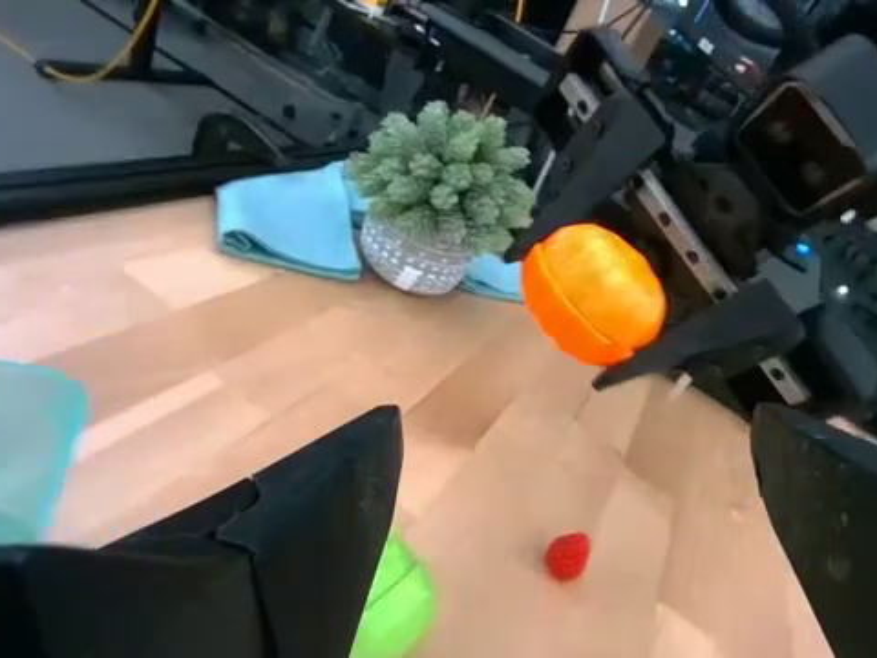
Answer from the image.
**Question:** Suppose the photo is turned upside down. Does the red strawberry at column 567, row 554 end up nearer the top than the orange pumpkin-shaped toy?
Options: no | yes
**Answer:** yes

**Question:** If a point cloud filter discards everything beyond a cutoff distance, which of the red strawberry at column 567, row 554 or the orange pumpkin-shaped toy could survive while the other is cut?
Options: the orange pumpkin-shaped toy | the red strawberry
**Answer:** the orange pumpkin-shaped toy

